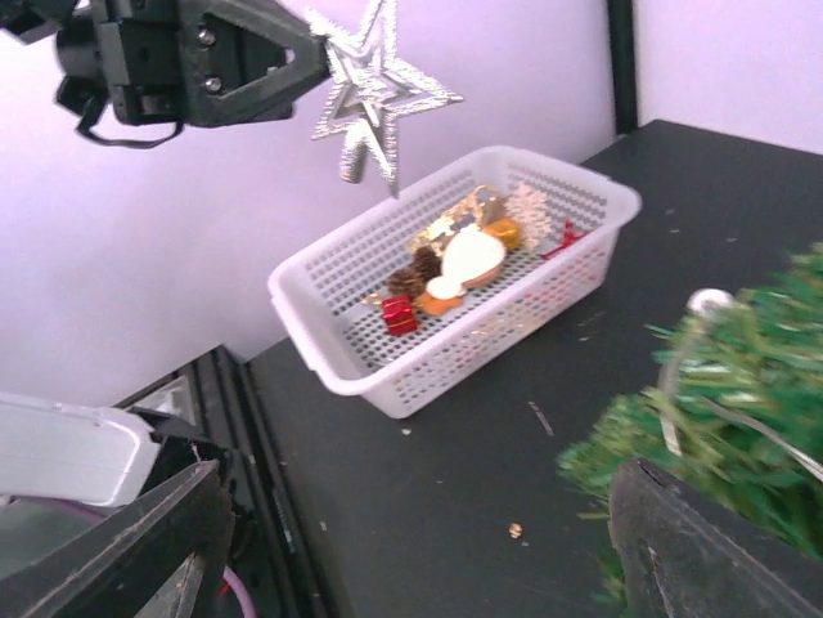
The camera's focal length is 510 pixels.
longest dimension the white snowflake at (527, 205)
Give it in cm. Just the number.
7.1

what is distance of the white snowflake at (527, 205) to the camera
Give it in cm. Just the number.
62.0

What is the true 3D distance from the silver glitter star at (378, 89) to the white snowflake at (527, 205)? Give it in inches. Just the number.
17.4

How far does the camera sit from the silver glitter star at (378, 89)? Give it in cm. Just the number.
21.1

